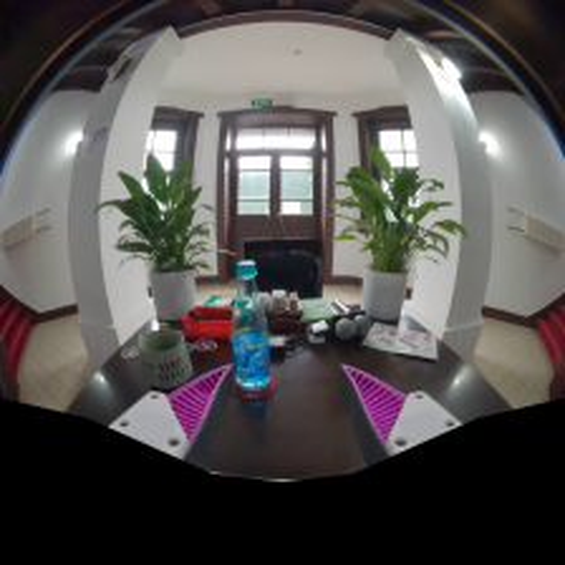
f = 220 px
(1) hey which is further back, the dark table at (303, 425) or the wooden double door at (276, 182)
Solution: wooden double door
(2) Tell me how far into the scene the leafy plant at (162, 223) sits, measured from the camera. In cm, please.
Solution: 48.8
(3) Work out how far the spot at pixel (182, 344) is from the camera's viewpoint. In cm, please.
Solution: 37.3
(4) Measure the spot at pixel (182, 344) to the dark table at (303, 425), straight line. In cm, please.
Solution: 25.9
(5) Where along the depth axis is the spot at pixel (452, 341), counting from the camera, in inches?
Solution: 42.0
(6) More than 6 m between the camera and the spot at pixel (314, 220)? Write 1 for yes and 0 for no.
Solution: 0
